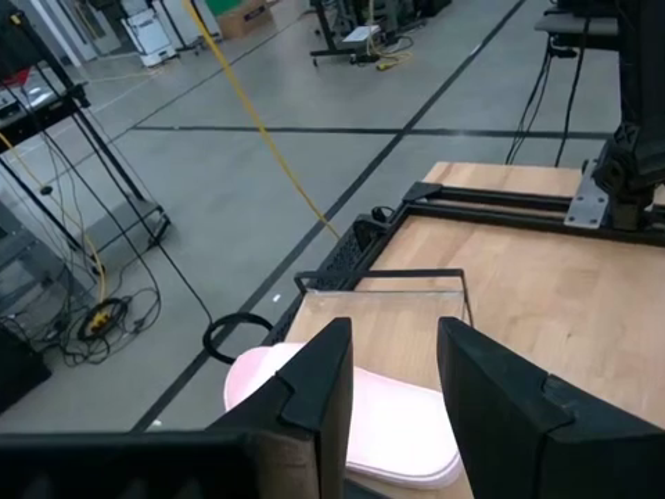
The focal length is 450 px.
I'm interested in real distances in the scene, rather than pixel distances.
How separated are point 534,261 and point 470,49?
3.394 metres

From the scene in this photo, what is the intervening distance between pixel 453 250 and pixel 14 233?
241.7 centimetres

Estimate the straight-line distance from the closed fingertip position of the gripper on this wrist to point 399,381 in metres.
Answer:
0.482

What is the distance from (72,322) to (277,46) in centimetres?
381.6

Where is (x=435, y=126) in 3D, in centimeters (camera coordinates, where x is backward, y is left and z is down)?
(-281.1, -65.3, -77.4)

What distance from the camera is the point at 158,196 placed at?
10.909 feet

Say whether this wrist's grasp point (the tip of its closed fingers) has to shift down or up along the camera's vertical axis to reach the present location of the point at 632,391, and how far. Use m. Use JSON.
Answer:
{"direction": "down", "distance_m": 0.144}

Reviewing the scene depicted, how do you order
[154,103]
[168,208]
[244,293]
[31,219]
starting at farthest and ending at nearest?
[154,103] → [168,208] → [31,219] → [244,293]

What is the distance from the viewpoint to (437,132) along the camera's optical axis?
8.943ft

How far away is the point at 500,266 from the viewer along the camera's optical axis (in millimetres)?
693

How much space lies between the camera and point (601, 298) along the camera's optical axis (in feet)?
1.960

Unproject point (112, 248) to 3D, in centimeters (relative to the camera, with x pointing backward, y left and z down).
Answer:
(-298.4, 143.6, -0.4)

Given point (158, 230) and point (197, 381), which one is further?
point (158, 230)

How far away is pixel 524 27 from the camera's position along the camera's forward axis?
3586 millimetres

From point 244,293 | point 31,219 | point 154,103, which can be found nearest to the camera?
point 244,293

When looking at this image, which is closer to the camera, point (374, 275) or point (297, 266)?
point (374, 275)

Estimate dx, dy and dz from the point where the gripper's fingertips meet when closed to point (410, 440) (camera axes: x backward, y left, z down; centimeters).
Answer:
(-38.8, -7.3, 19.4)

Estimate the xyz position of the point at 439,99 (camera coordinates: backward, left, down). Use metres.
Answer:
(-3.067, -0.742, -1.037)

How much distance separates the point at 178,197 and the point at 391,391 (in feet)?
9.748

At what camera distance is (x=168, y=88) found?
5166mm

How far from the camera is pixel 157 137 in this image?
167.34 inches

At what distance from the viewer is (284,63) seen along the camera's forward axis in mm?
4657

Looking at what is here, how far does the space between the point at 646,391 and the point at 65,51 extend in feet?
21.139

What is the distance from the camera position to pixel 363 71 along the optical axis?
3881 millimetres

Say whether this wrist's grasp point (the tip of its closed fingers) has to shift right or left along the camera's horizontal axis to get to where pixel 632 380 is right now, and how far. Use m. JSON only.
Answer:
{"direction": "right", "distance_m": 0.338}

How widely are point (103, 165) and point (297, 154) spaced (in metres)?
1.495
